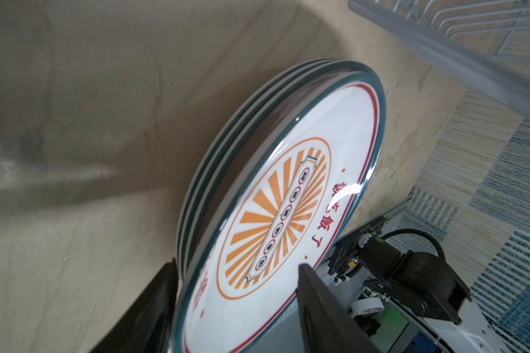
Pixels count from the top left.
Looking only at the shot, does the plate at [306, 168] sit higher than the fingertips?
Yes.
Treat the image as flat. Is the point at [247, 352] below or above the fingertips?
Below.
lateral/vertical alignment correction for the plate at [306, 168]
2.0 inches right / 0.3 inches up.
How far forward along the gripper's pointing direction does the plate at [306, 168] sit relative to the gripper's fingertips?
Around 2.9 inches.
